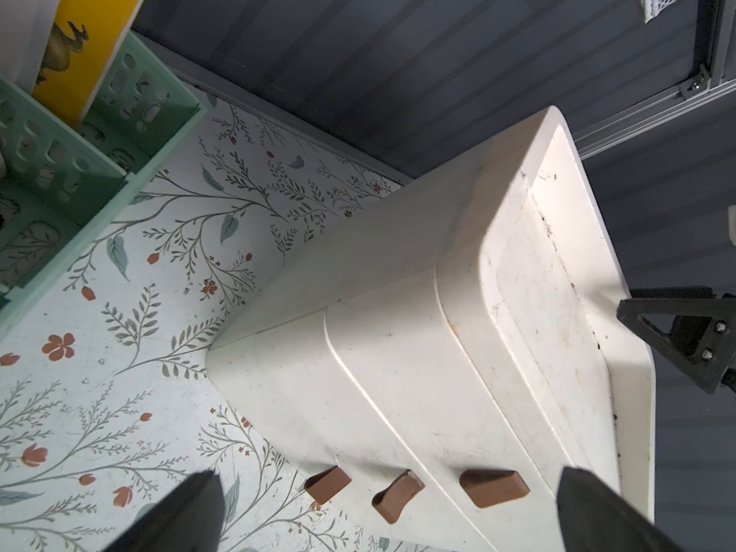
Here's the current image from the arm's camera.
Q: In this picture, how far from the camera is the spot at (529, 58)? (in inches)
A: 17.8 in
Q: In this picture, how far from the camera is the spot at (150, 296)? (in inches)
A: 11.4 in
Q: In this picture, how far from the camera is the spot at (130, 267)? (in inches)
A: 11.2 in
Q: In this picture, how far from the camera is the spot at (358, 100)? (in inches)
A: 19.2 in
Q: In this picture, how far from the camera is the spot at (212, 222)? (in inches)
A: 13.6 in
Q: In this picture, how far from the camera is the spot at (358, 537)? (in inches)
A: 14.5 in
